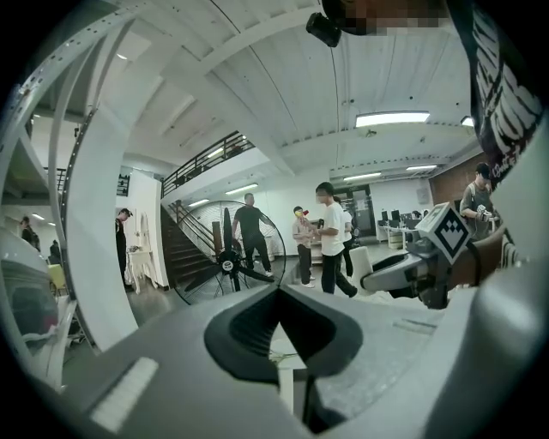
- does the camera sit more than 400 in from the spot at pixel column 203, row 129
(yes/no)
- no
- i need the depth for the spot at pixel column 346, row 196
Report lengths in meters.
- Maybe 4.804 m.
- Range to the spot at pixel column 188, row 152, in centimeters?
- Roughly 494.0 cm from the viewpoint.
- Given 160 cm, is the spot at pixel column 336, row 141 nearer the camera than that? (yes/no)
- no
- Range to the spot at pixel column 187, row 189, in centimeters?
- It's 362.4 cm away.
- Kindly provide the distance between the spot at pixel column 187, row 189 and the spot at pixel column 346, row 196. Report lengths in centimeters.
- About 577.2 cm, straight-line.
